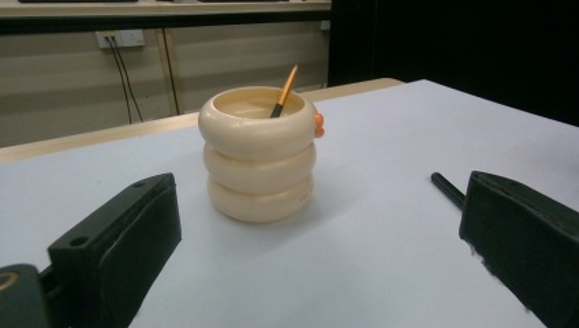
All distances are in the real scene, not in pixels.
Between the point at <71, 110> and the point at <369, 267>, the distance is 1426 millimeters.
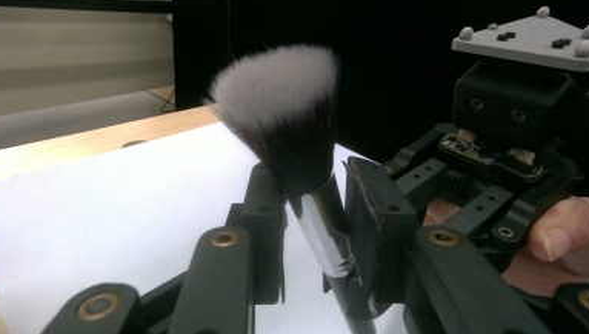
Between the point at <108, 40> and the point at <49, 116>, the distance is 468 millimeters.
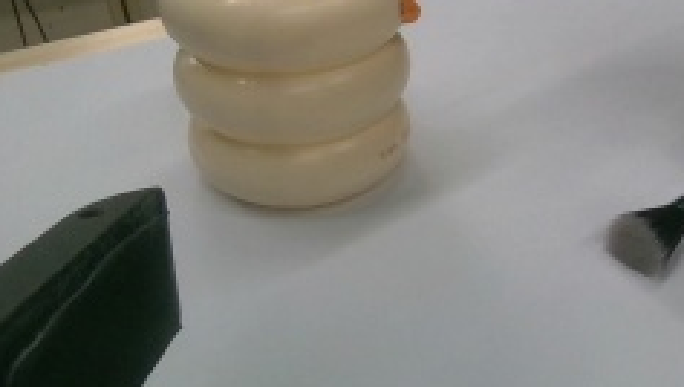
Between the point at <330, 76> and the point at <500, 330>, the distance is 114 millimeters.
